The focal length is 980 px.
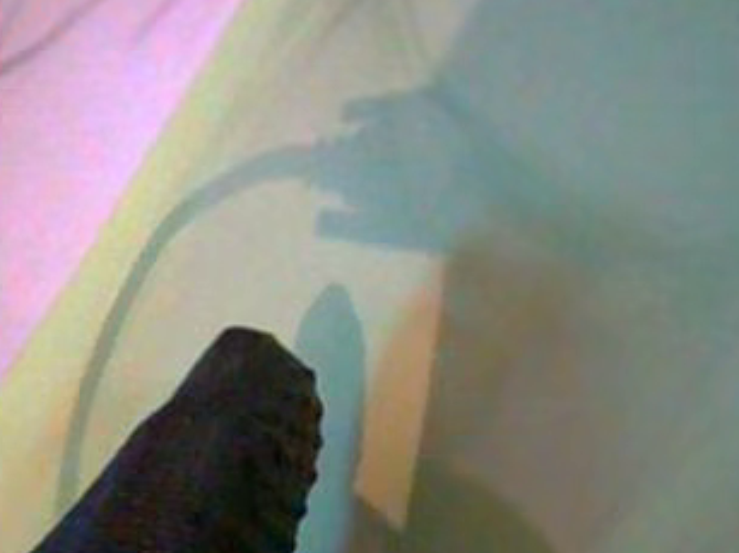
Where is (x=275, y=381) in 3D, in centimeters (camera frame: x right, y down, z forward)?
(-0.9, 1.0, 8.9)

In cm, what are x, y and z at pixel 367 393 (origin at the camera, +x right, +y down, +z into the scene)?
(0.0, 1.5, 12.2)

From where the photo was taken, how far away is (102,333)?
0.21m

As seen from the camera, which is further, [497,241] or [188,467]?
[497,241]

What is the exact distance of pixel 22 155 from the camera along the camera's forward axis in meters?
0.42

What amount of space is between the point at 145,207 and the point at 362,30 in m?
0.07

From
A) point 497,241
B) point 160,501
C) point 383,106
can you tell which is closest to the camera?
point 160,501

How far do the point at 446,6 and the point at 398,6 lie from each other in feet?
0.06

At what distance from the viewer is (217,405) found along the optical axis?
0.08 meters

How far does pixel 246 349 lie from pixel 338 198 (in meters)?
0.07

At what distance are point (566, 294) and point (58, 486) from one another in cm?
12.3

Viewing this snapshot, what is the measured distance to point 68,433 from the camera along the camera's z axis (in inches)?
7.74

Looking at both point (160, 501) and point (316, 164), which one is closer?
point (160, 501)

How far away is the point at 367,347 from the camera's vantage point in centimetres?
12.8

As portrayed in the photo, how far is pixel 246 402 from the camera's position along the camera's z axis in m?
0.08

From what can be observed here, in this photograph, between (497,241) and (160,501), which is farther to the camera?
(497,241)

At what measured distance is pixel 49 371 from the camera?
0.22 m

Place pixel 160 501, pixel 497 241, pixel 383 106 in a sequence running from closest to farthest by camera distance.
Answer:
pixel 160 501 < pixel 497 241 < pixel 383 106

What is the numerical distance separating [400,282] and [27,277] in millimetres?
243

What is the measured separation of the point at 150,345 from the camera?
0.19m

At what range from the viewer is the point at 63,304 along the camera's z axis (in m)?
0.24

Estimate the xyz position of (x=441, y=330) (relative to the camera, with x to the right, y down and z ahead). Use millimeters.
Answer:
(9, 7, 116)
